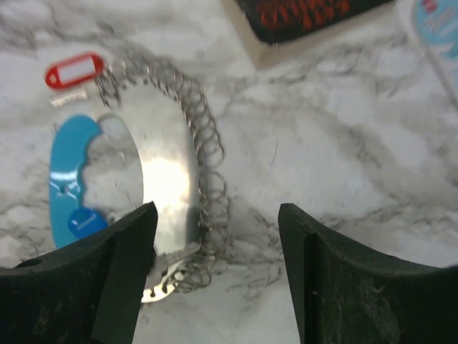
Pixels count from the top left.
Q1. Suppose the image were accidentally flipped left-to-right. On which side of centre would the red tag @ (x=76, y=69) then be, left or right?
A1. right

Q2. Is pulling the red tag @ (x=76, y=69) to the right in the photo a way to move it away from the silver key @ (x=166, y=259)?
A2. no

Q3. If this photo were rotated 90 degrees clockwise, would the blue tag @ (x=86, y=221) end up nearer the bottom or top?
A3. top

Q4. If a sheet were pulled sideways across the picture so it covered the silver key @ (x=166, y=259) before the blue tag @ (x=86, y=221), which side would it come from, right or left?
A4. right

